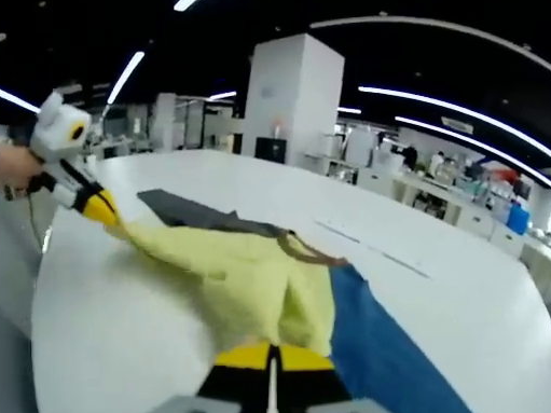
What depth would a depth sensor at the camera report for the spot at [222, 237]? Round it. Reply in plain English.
That's 38 cm.
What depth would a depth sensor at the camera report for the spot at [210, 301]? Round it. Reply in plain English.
That's 23 cm.
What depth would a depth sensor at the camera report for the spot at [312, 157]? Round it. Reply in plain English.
That's 306 cm.
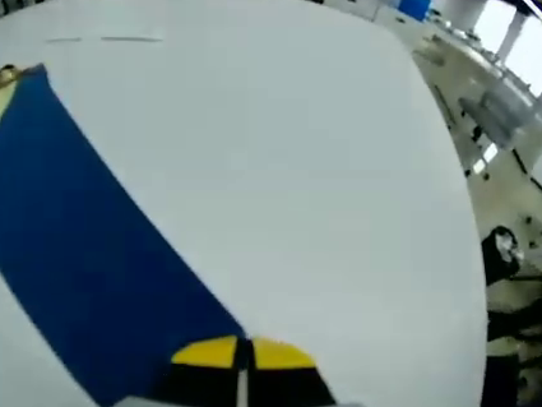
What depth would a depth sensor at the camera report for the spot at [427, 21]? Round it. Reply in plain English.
That's 148 cm.
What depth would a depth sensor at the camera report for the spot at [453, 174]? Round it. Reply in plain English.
That's 24 cm.
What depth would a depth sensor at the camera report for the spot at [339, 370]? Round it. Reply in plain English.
That's 12 cm.
